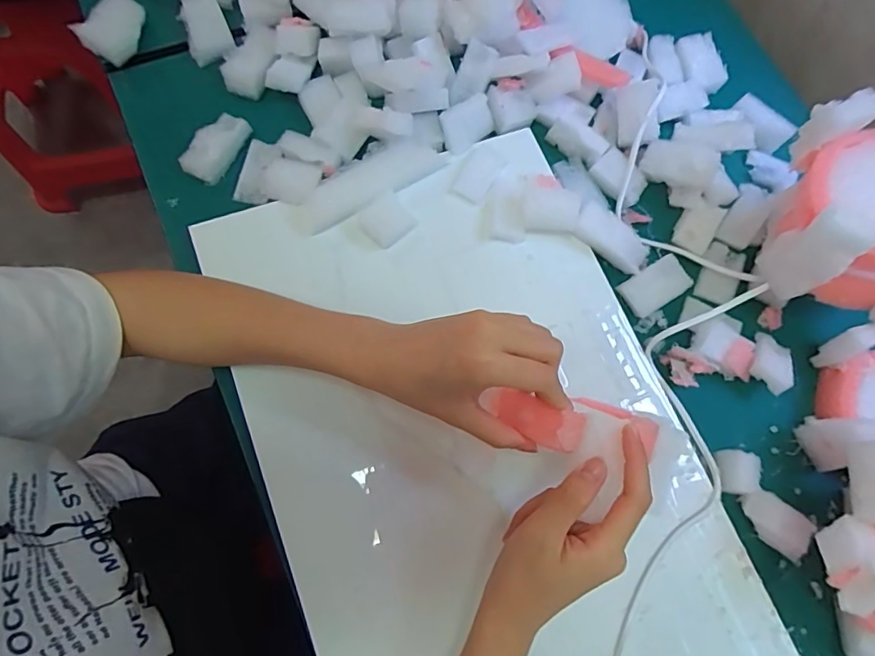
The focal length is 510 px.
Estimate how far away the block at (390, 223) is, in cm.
41.0
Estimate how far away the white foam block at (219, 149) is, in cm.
42.0
